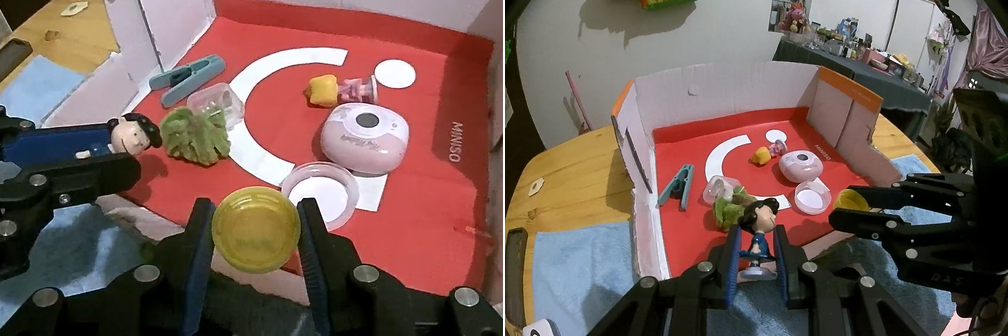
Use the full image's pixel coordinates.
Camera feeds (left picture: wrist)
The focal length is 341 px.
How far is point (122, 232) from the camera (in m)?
0.191
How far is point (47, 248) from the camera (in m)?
0.188
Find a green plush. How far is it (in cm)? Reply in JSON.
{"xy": [196, 140], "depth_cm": 19.8}
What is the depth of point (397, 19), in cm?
25.0
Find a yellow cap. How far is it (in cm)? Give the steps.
Location: (256, 236)
Opposite edges: (256, 185), (256, 273)
Apparent size = 273 - 185 = 88 px
True size ≈ 3.2 cm
Depth = focal length · true size / apparent size = 341 · 3.2 / 88 = 12.4 cm
